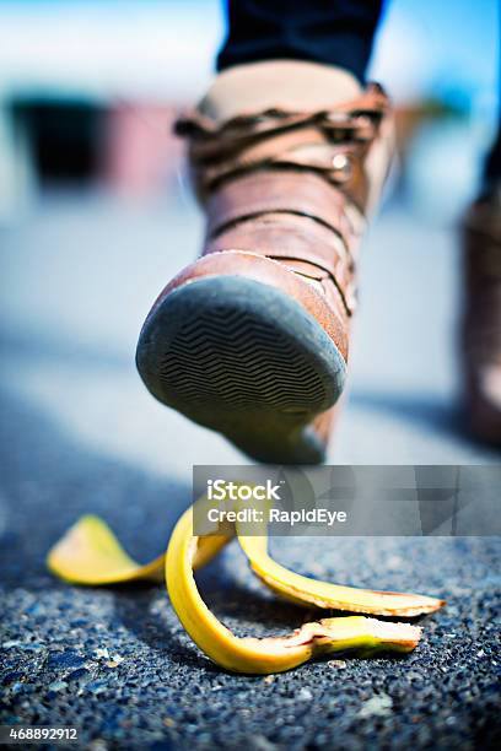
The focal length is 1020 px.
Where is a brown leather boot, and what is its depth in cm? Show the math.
Position in the image: (269, 257)
Opposite edges: (236, 444), (306, 65)
Size in pixels = √((306 - 236)² + (444 - 65)²) = 385 px
Physical size ≈ 20.1 cm
Depth = focal length × physical size / size in pixels = 1020 × 20.1 / 385 = 53.3 cm
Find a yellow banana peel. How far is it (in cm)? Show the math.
Position in the image: (201, 622)
Opposite edges: (54, 545), (415, 641)
Size in pixels = √((415 - 54)² + (641 - 545)²) = 374 px
Physical size ≈ 18.0 cm
Depth = focal length × physical size / size in pixels = 1020 × 18.0 / 374 = 49.1 cm
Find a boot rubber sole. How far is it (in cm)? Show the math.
Position in the image: (242, 365)
Opposite edges: (156, 306), (323, 446)
Size in pixels = √((323 - 156)² + (446 - 306)²) = 218 px
Physical size ≈ 10.2 cm
Depth = focal length × physical size / size in pixels = 1020 × 10.2 / 218 = 47.7 cm
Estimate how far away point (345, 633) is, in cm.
46.7
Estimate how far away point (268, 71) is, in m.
0.581
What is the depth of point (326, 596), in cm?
48.9
